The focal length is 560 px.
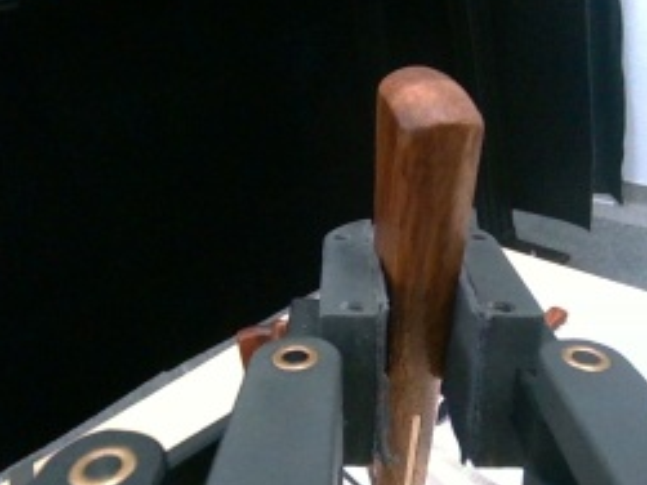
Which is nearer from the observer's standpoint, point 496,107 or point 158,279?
point 158,279

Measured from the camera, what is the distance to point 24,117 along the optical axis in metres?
1.054

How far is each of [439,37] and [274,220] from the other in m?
0.680

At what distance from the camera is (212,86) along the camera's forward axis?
123.5 centimetres

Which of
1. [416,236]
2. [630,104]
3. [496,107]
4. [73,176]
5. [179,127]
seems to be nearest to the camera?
[416,236]

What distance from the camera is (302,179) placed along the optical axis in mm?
1417

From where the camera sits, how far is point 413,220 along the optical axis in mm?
74

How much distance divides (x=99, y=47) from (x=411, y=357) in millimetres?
1168

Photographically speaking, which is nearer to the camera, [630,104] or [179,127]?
[179,127]

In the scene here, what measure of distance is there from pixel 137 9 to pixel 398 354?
1.195 meters

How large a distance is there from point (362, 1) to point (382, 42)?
0.386ft

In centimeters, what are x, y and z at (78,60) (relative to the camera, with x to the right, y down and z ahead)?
(-46.1, -34.4, 108.1)

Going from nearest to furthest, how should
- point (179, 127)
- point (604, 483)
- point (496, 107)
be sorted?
1. point (604, 483)
2. point (179, 127)
3. point (496, 107)

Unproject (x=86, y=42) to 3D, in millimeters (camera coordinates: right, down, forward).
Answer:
(-447, -378, 1081)

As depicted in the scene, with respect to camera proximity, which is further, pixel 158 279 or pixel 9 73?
pixel 158 279

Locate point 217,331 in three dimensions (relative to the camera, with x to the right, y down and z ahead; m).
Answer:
(-0.252, 0.214, 1.370)

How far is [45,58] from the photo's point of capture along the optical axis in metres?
1.049

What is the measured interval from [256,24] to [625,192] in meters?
1.429

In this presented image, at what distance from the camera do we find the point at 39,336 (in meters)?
1.152

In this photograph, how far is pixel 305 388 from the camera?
6.5cm

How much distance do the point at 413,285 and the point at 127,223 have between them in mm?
1194

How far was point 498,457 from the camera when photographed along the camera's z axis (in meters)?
0.078

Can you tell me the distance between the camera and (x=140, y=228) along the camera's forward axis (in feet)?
3.984
